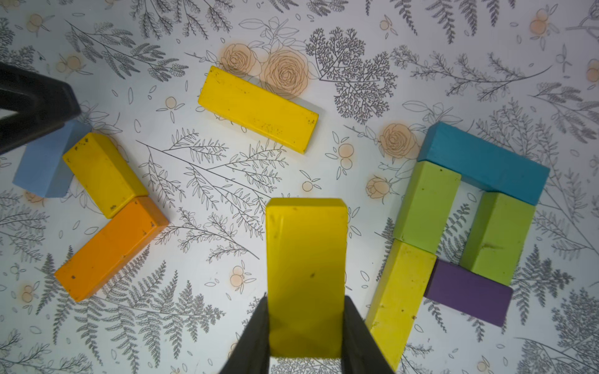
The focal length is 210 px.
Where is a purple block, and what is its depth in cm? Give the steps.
Location: (458, 289)
Edge pixels: (430, 277), (507, 308)
Apparent size = sqrt((507 - 430)^2 + (308 - 277)^2) = 83 px
True size ≈ 6.0 cm
Distance = focal length * true size / apparent size = 210 * 6.0 / 83 = 15.2 cm
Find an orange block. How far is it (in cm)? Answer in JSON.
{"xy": [136, 225], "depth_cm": 16.1}
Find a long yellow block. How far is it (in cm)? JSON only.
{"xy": [410, 262], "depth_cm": 15.7}
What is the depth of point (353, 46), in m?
0.174
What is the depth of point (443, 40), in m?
0.173
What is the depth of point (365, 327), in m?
0.075
